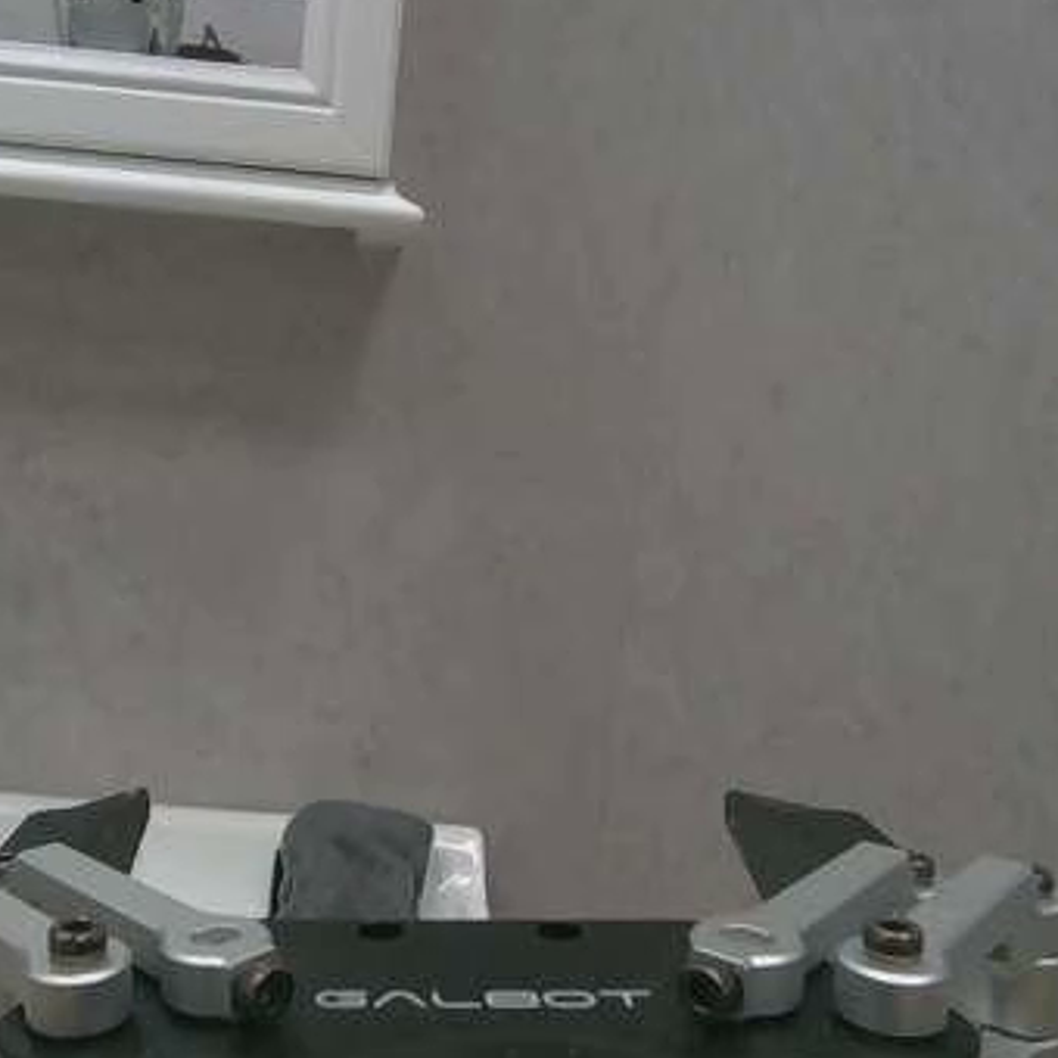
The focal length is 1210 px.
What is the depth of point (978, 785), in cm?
79.7
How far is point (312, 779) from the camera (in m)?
0.770
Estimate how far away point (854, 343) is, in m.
0.736
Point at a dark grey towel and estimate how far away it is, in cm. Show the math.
Pixel: (350, 860)
Opposite edges: (278, 860), (427, 860)
Size in pixels = 427 - 278 = 149 px
Real size ~ 8.8 cm
Depth = focal length * real size / size in pixels = 1210 * 8.8 / 149 = 71.5 cm
